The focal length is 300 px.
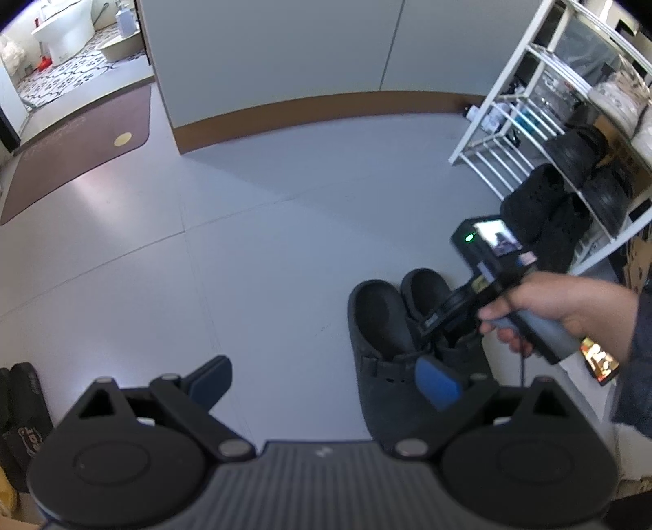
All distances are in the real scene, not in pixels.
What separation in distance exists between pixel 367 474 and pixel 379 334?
1.407 ft

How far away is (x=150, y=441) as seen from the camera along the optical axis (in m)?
0.06

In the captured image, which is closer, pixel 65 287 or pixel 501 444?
pixel 501 444

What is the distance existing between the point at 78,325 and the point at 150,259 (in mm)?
208

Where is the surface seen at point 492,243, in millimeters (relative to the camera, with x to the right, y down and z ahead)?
(179, -46, 280)

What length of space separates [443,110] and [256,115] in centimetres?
57.0

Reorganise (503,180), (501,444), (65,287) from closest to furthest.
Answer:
1. (501,444)
2. (65,287)
3. (503,180)

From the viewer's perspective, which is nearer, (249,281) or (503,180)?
(249,281)

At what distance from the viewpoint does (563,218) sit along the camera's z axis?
0.50 m

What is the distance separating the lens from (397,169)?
0.65 m

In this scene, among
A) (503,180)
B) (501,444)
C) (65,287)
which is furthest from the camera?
(503,180)

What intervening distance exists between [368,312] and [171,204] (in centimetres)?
45.3

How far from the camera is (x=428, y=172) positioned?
0.66 metres

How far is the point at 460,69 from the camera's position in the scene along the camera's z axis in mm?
601

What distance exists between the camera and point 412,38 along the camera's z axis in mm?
487

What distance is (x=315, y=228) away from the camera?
1.856 ft

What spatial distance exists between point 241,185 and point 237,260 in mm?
178

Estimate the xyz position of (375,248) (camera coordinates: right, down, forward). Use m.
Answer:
(0.100, -0.074, 0.562)

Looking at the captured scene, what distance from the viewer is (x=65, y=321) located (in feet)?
1.45

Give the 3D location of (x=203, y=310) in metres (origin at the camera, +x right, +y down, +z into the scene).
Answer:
(-0.206, 0.040, 0.487)

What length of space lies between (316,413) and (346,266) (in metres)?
0.26

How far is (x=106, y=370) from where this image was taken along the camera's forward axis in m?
0.42

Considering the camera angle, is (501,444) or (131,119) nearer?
(501,444)
